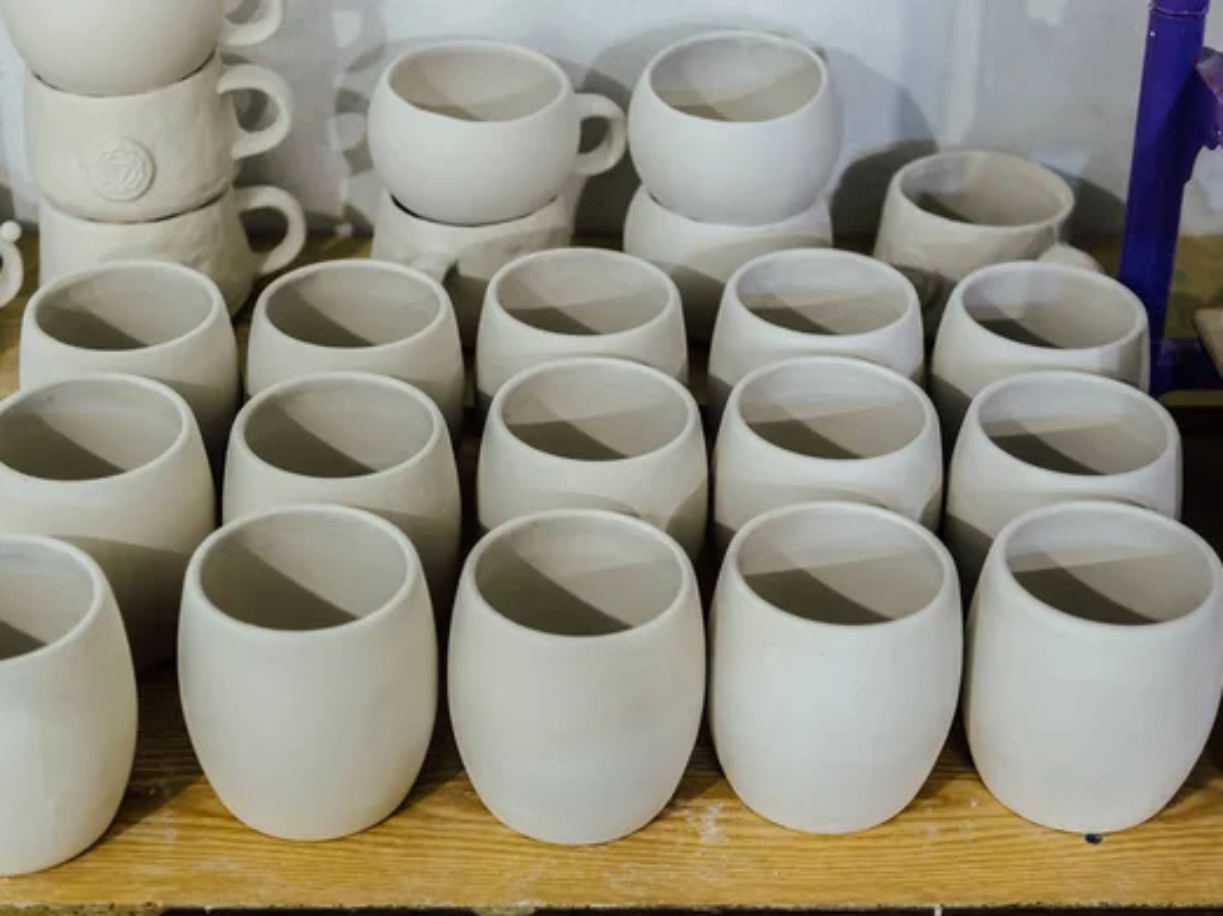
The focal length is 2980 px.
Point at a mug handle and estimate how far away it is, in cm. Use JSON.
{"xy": [275, 94], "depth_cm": 131.8}
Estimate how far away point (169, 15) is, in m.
1.246
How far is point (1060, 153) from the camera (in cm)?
140.3
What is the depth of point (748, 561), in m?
1.078
